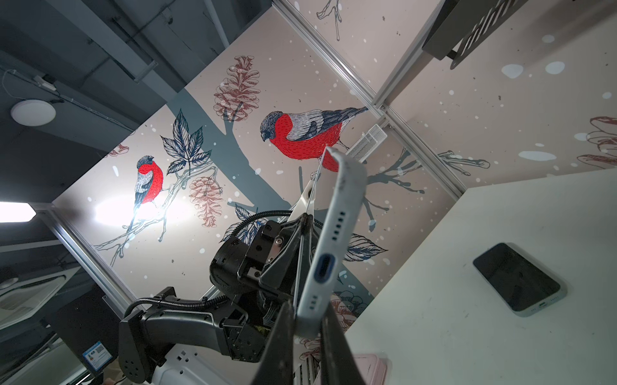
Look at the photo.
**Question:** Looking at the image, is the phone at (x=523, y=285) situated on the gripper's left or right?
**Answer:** Pretty sure it's right.

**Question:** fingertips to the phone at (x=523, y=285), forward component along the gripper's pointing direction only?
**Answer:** 7.6 inches ahead.

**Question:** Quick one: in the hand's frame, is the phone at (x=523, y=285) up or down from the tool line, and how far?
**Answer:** Move the gripper 7.9 inches down.

